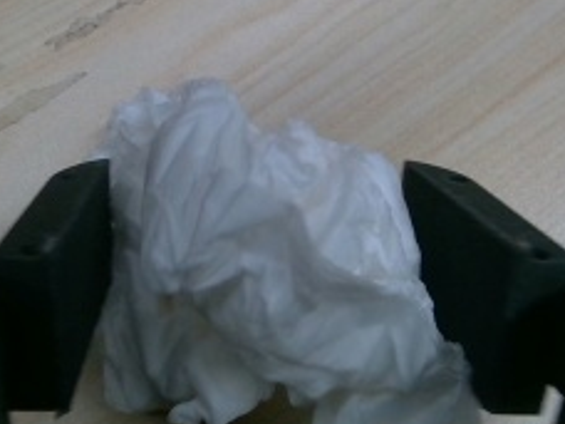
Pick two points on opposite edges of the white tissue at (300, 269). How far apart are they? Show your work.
True size ~ 4.8 cm
Endpoints: (116, 275), (418, 266)
Apparent size = sqrt((418 - 116)**2 + (275 - 266)**2) = 302 px
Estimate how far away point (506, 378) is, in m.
0.07
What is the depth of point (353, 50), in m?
0.13
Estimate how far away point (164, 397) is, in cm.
8.5
